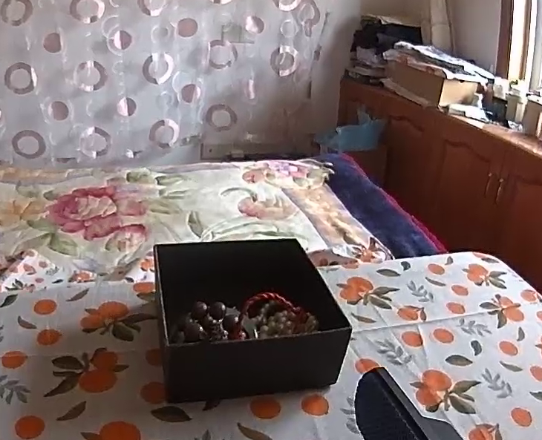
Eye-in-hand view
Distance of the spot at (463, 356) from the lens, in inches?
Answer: 14.6 inches
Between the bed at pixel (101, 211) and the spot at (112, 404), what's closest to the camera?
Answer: The spot at (112, 404)
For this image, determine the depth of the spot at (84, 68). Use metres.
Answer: 1.871 metres
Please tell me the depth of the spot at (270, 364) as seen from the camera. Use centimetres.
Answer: 29.6 centimetres
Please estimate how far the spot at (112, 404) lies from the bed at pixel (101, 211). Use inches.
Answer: 36.8 inches
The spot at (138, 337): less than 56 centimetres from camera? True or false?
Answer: True
